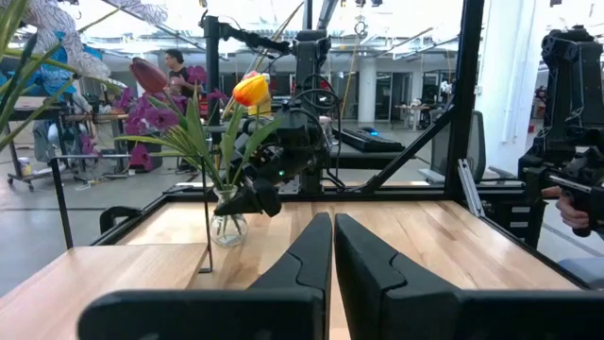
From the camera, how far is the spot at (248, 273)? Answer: About 47.2 cm.
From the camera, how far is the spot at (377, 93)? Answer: About 388.4 cm.
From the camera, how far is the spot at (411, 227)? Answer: About 62.8 cm.
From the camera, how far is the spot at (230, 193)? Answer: About 51.3 cm.
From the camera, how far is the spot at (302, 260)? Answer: About 7.0 cm.
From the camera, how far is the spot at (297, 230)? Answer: About 61.2 cm.
